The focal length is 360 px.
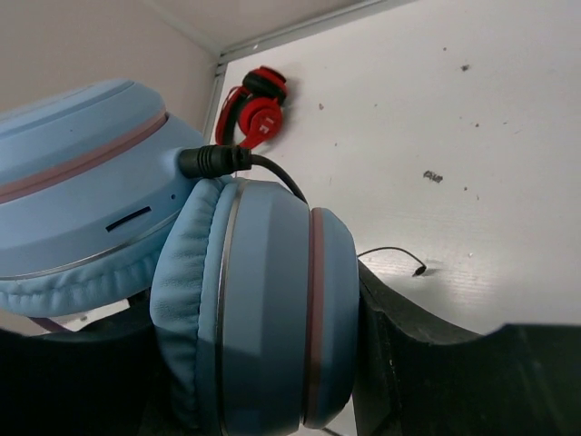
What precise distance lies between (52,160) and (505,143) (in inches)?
19.86

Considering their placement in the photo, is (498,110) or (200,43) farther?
(200,43)

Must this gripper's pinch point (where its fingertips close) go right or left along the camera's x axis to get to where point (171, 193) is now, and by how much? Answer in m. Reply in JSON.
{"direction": "left", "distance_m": 0.033}

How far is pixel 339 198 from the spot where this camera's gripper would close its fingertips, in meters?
0.460

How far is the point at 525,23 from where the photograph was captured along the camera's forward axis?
0.483m

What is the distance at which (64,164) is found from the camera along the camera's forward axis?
100mm

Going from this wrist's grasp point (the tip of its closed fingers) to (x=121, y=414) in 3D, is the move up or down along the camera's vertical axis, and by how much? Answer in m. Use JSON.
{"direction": "down", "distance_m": 0.019}

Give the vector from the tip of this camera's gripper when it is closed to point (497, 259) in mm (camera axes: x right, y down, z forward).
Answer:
(252, 35, 289)

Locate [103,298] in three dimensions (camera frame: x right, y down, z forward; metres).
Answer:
(-0.056, 0.024, 0.102)

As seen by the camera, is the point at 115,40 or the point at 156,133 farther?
the point at 115,40

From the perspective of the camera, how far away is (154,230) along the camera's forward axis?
106 millimetres

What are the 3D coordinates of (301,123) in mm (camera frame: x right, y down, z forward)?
(7, -179, 693)

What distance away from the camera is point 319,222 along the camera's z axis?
0.341 ft

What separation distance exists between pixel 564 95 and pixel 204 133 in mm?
754

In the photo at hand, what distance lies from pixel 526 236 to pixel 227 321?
449 millimetres

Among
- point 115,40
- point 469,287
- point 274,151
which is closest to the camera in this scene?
point 469,287

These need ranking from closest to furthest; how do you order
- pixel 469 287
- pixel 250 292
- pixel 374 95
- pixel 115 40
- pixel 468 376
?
pixel 468 376
pixel 250 292
pixel 469 287
pixel 374 95
pixel 115 40

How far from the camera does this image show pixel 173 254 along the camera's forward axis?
0.286 ft

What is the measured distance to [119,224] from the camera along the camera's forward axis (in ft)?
0.332

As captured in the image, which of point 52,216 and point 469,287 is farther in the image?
point 469,287

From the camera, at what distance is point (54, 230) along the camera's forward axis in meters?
0.097

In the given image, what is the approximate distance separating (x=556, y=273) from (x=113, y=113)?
0.464 m

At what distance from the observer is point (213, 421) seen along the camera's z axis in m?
0.082

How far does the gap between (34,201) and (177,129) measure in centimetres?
4.7

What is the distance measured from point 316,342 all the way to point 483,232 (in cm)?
43.6

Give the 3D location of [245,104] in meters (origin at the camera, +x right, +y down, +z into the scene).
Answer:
(-0.100, -0.209, 0.673)

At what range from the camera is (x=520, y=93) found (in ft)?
1.526
